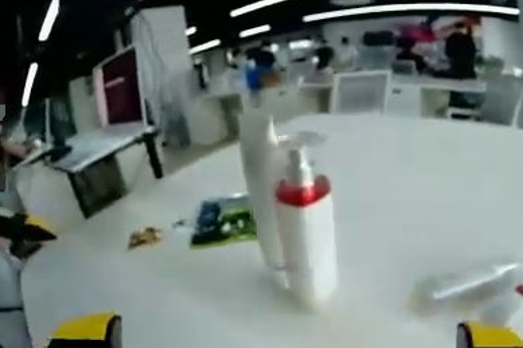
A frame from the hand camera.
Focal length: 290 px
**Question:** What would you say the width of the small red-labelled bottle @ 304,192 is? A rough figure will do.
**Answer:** ~5 centimetres

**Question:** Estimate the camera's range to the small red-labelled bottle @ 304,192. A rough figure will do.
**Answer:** ~22 centimetres

